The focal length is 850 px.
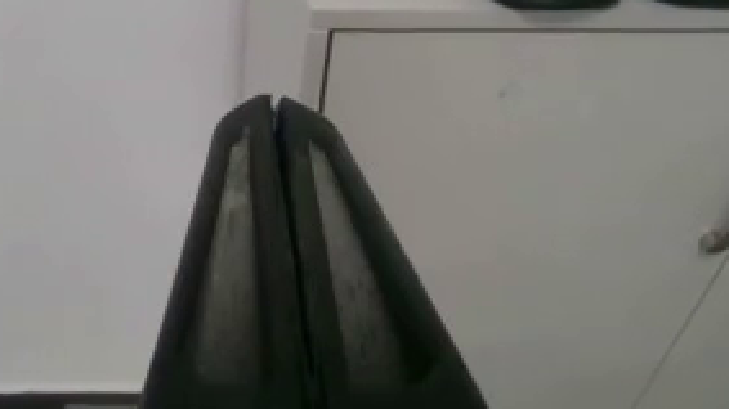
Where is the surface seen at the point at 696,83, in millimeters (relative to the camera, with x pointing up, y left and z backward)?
(49, -130, -368)

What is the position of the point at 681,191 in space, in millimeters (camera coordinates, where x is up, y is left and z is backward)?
(6, -138, -412)

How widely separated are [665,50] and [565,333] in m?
0.18

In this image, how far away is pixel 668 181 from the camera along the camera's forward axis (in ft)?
1.33

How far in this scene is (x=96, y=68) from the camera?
58.1cm

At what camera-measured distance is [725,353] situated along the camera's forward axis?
1.692 feet

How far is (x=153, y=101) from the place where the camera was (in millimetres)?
610

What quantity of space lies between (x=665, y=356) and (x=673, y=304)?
47mm

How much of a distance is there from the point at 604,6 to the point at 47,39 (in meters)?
0.38

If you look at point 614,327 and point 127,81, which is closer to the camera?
point 614,327

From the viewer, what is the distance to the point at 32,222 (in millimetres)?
667

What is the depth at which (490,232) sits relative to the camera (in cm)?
40.5

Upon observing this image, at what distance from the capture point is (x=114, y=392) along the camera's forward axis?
841 millimetres

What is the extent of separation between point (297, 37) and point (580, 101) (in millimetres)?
119

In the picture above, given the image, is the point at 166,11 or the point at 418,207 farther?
the point at 166,11

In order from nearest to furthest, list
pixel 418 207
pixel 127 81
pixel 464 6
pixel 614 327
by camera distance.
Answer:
pixel 464 6 < pixel 418 207 < pixel 614 327 < pixel 127 81

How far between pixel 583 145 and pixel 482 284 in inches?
3.52

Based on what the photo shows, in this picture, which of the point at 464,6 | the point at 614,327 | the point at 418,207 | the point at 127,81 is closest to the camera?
the point at 464,6

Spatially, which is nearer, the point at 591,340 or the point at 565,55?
the point at 565,55

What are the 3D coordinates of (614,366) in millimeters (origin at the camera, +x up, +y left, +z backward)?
(-89, -134, -505)

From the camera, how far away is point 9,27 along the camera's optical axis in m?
0.55

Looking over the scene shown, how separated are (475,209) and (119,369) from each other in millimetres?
545

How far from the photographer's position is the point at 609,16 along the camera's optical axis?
336mm
